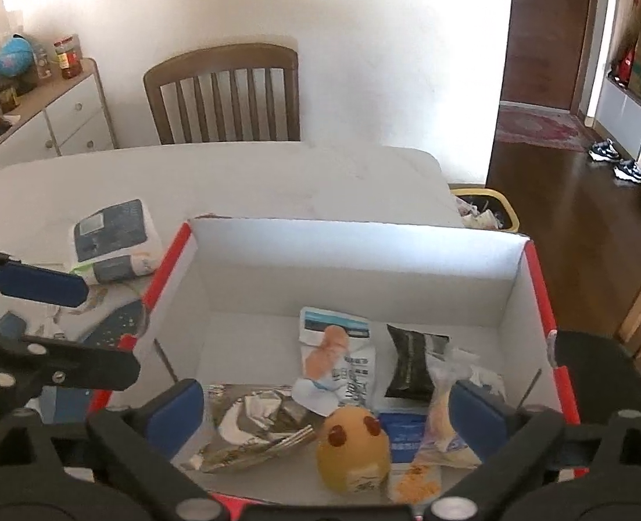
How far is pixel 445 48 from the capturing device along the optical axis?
3.668 ft

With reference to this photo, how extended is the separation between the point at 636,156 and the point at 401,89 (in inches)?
71.18

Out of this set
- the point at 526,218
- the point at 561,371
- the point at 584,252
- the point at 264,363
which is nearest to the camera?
the point at 561,371

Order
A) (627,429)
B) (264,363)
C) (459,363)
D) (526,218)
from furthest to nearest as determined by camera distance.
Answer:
1. (526,218)
2. (264,363)
3. (459,363)
4. (627,429)

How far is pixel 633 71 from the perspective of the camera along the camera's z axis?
6.247ft

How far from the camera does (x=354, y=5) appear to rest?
1.06 meters

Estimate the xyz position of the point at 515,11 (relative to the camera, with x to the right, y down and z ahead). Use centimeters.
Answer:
(125.4, -163.8, 227.4)

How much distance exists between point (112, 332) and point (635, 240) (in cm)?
209.2

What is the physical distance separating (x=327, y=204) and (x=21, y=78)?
130.5 cm

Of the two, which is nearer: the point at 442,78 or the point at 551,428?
the point at 551,428

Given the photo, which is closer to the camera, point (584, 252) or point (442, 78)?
point (442, 78)

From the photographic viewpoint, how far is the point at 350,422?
0.794ft

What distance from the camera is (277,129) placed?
1.29m

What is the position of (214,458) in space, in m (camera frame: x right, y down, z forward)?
(-0.074, 0.135, 0.269)

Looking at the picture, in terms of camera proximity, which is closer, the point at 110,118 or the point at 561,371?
the point at 561,371

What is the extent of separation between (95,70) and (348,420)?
4.690ft

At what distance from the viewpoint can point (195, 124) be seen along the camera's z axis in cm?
126.8

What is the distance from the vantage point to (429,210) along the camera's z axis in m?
0.53

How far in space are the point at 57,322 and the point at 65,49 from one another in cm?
114.5

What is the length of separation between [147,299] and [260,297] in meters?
0.12

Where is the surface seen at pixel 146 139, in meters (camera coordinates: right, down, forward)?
(-0.612, -0.429, 1.397)

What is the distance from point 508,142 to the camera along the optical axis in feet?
7.55

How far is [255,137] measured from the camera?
4.290 feet
